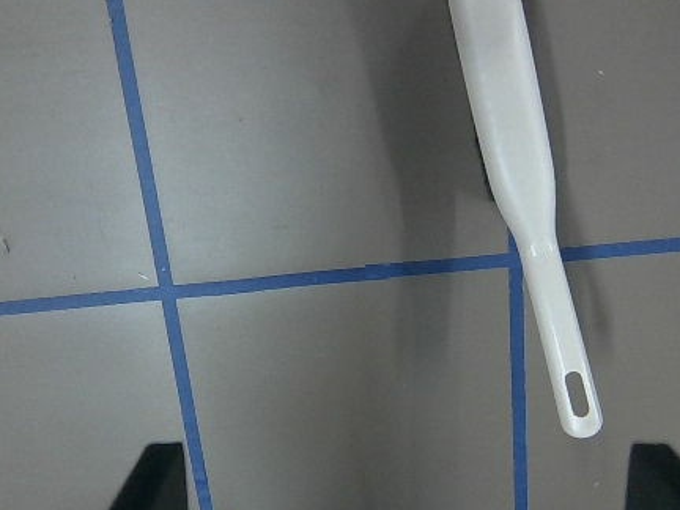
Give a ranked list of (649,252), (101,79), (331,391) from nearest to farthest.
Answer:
(101,79) < (649,252) < (331,391)

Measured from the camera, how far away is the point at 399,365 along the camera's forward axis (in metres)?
0.523

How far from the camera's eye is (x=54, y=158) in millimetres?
479

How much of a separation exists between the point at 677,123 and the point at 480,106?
0.149m

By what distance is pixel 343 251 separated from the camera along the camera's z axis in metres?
0.497

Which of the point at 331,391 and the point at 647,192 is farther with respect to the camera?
the point at 331,391

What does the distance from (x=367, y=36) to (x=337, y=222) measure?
120 millimetres

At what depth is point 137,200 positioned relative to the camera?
19.20 inches

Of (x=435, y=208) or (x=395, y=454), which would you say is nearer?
(x=435, y=208)

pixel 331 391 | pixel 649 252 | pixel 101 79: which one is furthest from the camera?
pixel 331 391

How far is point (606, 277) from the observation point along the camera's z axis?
501mm

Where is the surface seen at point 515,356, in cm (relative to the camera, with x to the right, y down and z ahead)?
(12.5, 7.2, 52.0)

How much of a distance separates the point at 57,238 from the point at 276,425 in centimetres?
20.2

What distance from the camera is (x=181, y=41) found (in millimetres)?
456

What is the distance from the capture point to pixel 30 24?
1.490ft

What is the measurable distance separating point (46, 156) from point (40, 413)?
190 millimetres

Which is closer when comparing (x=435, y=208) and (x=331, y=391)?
(x=435, y=208)

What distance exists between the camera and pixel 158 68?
1.514 ft

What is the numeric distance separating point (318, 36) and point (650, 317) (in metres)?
0.296

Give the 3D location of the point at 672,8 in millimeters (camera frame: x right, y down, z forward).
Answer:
(203, -150, 447)

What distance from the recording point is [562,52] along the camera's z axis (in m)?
0.456

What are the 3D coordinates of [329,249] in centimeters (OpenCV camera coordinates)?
(-0.7, -0.4, 49.7)

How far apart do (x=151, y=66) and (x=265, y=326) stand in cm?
18.7
